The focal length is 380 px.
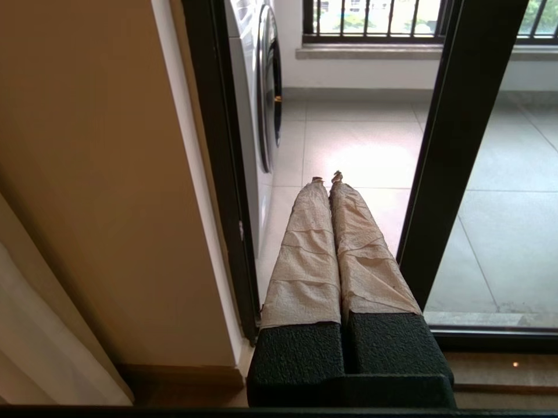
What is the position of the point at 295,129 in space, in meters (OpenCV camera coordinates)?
(0.115, -0.532, 2.540)

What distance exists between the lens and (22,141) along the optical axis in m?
0.71

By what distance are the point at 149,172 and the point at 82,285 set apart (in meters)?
0.52

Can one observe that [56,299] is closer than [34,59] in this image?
No

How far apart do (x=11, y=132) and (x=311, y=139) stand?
1.91m

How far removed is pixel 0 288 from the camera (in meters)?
0.88

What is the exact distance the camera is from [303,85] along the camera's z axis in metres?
2.90

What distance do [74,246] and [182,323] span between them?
347mm

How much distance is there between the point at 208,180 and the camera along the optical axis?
0.80 meters

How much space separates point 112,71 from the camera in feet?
1.89

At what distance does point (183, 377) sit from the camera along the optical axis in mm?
1247

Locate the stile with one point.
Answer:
(445, 175)

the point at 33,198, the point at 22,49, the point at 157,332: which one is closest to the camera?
the point at 22,49

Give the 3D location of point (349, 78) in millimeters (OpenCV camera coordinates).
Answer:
(524, -966, 2787)

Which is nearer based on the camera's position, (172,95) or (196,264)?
(172,95)

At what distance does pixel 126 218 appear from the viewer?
802mm

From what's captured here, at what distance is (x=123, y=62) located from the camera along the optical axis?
560 millimetres

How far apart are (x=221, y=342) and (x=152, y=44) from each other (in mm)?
823
